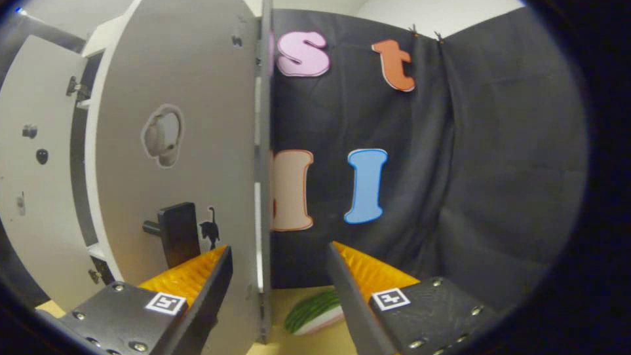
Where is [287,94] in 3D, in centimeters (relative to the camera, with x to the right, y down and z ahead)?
(-7.5, -28.0, 57.6)

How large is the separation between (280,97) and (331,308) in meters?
0.728

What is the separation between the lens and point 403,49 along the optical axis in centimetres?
62.8

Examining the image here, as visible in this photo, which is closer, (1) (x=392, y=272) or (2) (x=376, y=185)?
(1) (x=392, y=272)

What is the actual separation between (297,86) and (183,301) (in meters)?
0.638

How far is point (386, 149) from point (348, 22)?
0.549 m

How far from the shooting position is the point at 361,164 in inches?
25.83

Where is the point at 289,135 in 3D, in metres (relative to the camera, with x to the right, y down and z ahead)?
(-0.073, -0.138, 0.596)

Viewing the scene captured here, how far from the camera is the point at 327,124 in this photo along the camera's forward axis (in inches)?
24.16

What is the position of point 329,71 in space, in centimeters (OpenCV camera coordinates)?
(6.0, -37.7, 58.9)

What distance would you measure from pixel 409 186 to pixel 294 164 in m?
0.422

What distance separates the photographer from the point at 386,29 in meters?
0.603

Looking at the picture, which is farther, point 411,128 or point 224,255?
point 411,128

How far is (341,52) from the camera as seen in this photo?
587 millimetres

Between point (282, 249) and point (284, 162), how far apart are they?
1.052ft

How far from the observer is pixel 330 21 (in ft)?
1.832

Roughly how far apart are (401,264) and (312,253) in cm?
41.7

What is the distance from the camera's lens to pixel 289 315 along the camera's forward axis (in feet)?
1.634

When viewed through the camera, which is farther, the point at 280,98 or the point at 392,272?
the point at 280,98

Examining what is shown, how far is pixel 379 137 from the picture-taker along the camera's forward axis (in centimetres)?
65.7

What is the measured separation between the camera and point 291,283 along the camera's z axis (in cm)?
67.5
